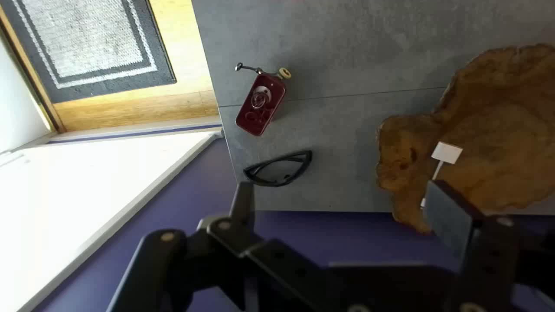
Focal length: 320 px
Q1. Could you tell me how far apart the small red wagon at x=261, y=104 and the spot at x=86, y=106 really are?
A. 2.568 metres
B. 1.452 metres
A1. B

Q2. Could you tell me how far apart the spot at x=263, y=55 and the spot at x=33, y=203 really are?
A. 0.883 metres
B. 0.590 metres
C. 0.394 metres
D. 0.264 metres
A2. A

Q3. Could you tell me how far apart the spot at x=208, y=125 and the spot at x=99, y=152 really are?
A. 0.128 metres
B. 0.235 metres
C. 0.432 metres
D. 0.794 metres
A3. C

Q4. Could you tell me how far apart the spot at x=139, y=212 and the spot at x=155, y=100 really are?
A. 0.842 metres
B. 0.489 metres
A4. A

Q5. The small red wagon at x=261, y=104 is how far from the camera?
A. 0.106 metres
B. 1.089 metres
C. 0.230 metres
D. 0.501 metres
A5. D

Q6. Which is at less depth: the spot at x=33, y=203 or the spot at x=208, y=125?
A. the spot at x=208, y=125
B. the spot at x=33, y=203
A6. B

